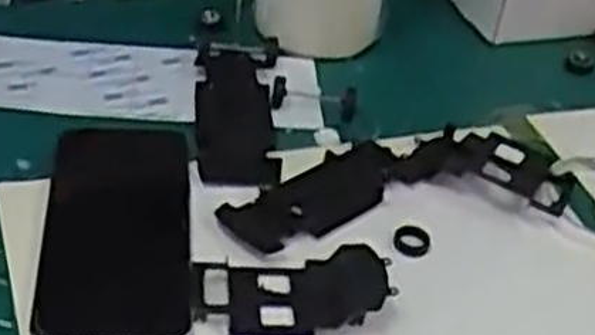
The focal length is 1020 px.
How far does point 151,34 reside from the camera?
68.2cm

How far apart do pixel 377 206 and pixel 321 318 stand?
0.307 ft

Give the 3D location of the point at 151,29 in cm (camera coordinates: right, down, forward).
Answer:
(-9.8, -9.3, 68.4)

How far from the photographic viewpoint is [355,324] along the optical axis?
1.643ft

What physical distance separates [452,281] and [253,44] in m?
0.237

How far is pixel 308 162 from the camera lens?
60.4cm

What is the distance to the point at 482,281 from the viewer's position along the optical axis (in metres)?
0.539

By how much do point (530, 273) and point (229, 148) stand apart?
0.613ft

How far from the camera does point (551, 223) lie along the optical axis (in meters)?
0.583

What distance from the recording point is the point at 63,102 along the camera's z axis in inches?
24.63

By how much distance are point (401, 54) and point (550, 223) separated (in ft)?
0.588

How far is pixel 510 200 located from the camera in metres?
0.590

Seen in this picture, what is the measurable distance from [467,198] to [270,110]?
0.135 m

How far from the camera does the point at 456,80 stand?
2.293 ft

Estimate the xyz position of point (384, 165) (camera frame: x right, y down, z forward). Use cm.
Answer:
(5.1, -0.1, 59.8)

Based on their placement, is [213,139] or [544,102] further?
[544,102]

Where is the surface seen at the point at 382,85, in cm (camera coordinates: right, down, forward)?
(5.6, -5.3, 66.9)

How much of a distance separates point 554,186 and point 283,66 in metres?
0.190

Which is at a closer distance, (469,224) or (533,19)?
(469,224)

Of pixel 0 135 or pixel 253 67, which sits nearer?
pixel 0 135

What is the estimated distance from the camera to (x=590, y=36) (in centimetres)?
75.3

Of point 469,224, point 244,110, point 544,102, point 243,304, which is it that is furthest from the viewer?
point 544,102

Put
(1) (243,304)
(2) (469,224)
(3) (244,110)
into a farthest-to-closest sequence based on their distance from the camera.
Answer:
(3) (244,110)
(2) (469,224)
(1) (243,304)
